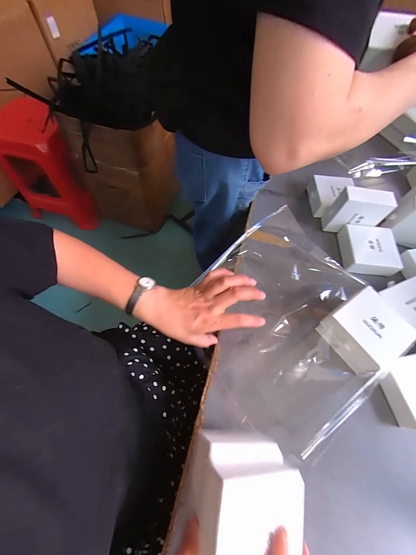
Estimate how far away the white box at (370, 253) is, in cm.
45.4
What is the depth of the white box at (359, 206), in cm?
46.0
